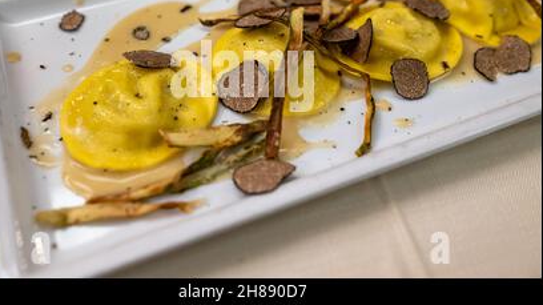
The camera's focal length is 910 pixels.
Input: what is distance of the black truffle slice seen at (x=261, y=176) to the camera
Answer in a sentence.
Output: I'd say 35.3 centimetres.
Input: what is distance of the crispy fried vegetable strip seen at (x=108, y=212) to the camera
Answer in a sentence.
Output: I'd say 33.8 centimetres.
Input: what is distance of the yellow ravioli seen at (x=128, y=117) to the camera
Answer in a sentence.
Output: I'd say 36.9 centimetres.
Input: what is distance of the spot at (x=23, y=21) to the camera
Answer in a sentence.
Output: I'd say 42.1 centimetres.
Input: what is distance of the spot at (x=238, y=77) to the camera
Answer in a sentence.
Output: I'd say 38.9 centimetres.
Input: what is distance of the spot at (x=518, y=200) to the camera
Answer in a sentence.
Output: I'd say 37.4 centimetres.
